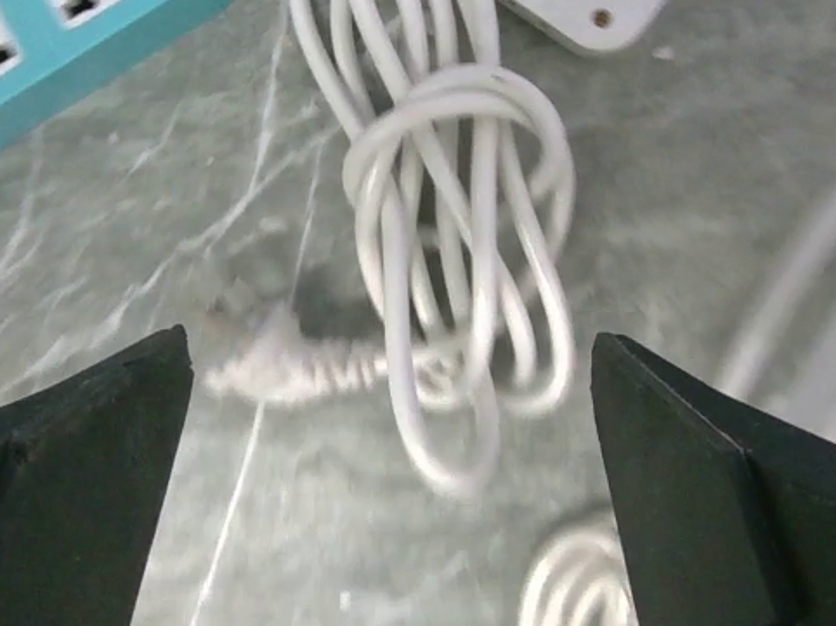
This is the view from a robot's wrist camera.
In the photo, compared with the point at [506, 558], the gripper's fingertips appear higher.
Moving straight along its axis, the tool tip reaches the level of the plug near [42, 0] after 4.7 inches.
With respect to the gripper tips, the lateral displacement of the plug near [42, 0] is 4.2 inches left.
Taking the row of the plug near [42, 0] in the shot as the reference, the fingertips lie below it.
